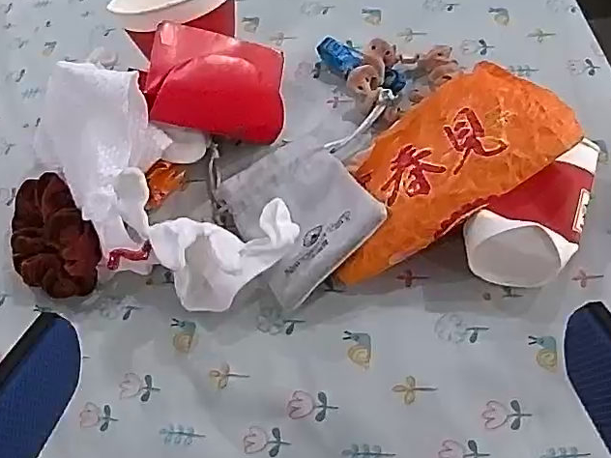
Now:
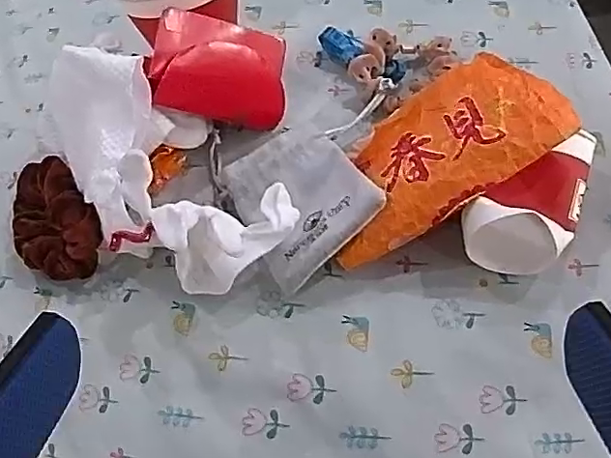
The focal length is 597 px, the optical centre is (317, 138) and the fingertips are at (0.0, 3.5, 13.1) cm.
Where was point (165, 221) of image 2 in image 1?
[163, 239]
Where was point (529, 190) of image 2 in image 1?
[532, 202]
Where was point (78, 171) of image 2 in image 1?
[76, 188]
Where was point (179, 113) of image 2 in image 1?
[176, 128]
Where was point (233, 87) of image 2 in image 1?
[230, 101]
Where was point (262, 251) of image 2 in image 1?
[262, 268]
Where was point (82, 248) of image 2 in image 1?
[81, 266]
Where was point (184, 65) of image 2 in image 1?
[180, 79]
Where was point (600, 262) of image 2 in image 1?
[605, 273]
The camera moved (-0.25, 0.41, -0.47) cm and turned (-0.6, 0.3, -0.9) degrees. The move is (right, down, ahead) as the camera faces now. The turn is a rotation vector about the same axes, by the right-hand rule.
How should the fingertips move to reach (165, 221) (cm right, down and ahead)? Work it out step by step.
Same point in image 1: (163, 239)
Lens distortion: small
With the camera's turn undone = (163, 239) rotated by (0.6, -0.3, 0.9) degrees = (158, 230)
Shift in y = 230 - 221 = 9 px, too small to triangulate
Depth ≈ 28.0 cm
Right of the camera ≈ -7.3 cm
Down from the camera ≈ 4.0 cm
From the fingertips = (right, down, depth) - fingertips = (-7.3, 4.0, 28.0) - (0.0, 3.5, 13.1) = (-7.3, 0.5, 14.9) cm
Is that point where the fingertips would close? no
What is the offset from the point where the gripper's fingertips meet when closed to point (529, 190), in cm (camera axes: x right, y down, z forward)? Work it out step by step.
Same point in image 1: (532, 202)
Lens distortion: small
With the camera's turn undone = (532, 202) rotated by (0.6, -0.3, 0.9) degrees = (527, 199)
Shift in y = 199 - 190 = 9 px, too small to triangulate
Depth ≈ 29.6 cm
Right of the camera ≈ 11.0 cm
Down from the camera ≈ 2.7 cm
From the fingertips = (right, down, depth) - fingertips = (11.0, 2.7, 29.6) - (0.0, 3.5, 13.1) = (11.0, -0.8, 16.5) cm
Is that point where the fingertips would close? no
